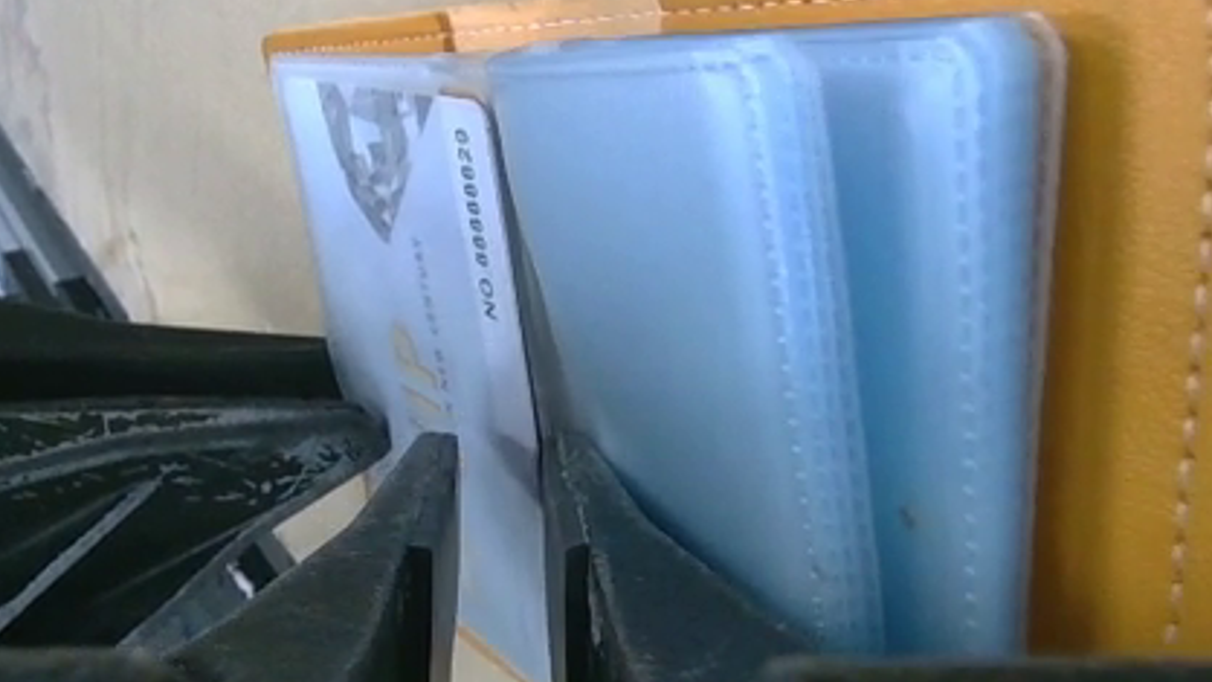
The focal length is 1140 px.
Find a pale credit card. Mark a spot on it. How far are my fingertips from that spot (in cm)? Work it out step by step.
Where the fingertips would meet: pixel (497, 456), depth ~ 15.0 cm
Pale credit card: pixel (392, 158), depth ~ 15.4 cm
Ahead = object depth - fingertip depth = 15.4 - 15.0 = 0.4 cm
Right of the fingertips ~ -1.4 cm
Down from the fingertips ~ -4.0 cm
Total distance = sqrt(ahead**2 + right**2 + down**2) = sqrt(0.4**2 + (-1.4)**2 + (-4.0)**2) = 4.3 cm
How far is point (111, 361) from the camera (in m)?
0.17
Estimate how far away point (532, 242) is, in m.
0.13
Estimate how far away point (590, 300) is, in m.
0.12
